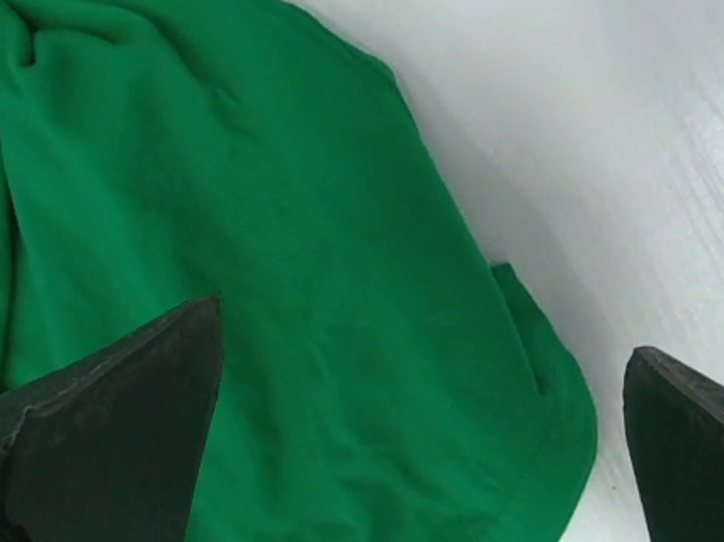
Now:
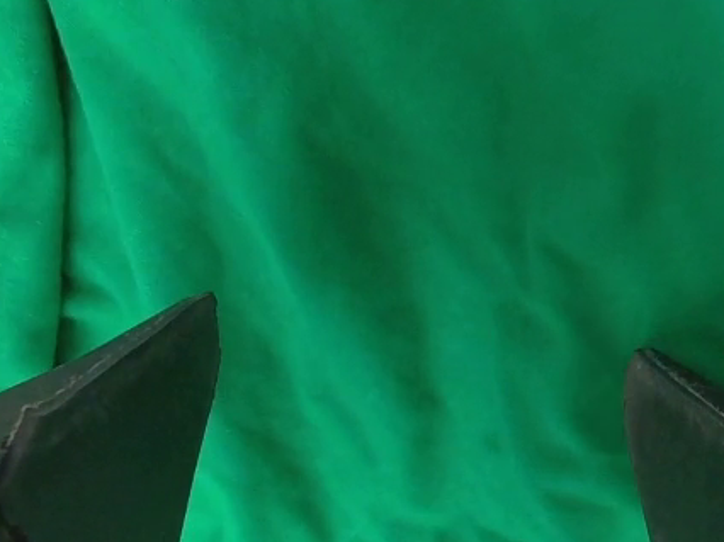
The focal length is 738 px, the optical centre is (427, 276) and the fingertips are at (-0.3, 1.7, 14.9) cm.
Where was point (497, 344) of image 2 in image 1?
[308, 383]
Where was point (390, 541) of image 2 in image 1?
out of view
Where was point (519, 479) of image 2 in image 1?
[327, 474]
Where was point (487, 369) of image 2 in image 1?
[304, 402]
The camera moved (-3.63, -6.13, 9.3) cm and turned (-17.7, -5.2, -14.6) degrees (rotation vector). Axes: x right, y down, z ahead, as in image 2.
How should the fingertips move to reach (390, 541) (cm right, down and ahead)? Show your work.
In image 1: out of view, so can't triangulate
Depth ≈ 18.8 cm
Right of the camera = (x − centre x) × depth ÷ focal length = (390 − 427) × 18.8 ÷ 738 = -0.9 cm
Down from the camera = (y − centre y) × depth ÷ focal length = (541 − 276) × 18.8 ÷ 738 = 6.8 cm
From the fingertips = (right, down, depth) − fingertips = (-0.9, 6.8, 18.8) − (-0.3, 1.7, 14.9) = (-0.6, 5.1, 3.9) cm
Between the fingers? no
